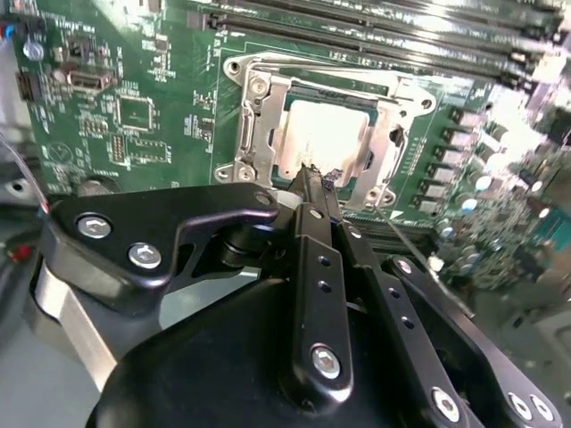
<question>What's the range from the camera to the cpu cover at x=384, y=147? Reply in plain English.</question>
<answer>The cpu cover at x=384, y=147 appears at a camera distance of 17.6 cm.</answer>
<question>Give the depth of point x=53, y=380 relative to the camera. Reply in plain English.</question>
<answer>From where the picture was taken, point x=53, y=380 is about 15.2 cm away.</answer>
<question>Give me the direct distance from point x=53, y=380 to the cpu cover at x=384, y=147. Reply in plain English.</question>
<answer>A string stretched from point x=53, y=380 to the cpu cover at x=384, y=147 would measure 18.5 cm.</answer>
